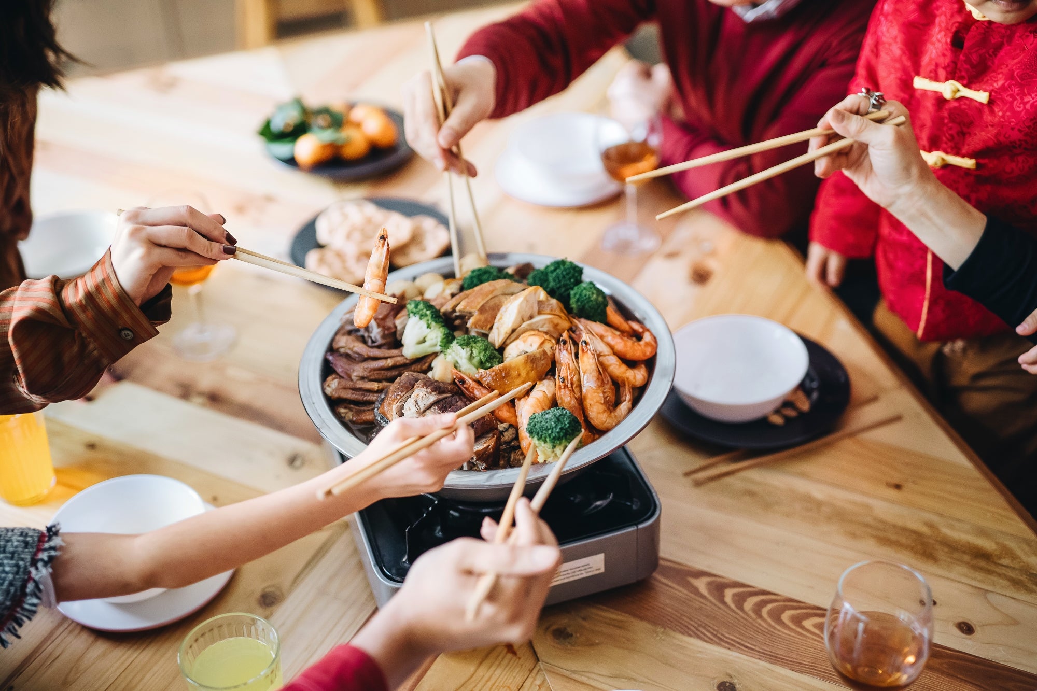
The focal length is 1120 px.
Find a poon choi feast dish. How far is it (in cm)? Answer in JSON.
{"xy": [488, 357], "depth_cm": 98.9}
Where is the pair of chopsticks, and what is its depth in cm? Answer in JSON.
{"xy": [299, 271], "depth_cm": 96.3}
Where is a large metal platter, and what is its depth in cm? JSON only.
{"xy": [498, 477], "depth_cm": 90.3}
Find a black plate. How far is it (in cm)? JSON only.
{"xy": [767, 434], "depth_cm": 113.1}
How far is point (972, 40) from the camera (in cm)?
107.2
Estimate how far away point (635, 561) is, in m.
0.986
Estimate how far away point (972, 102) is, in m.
1.100
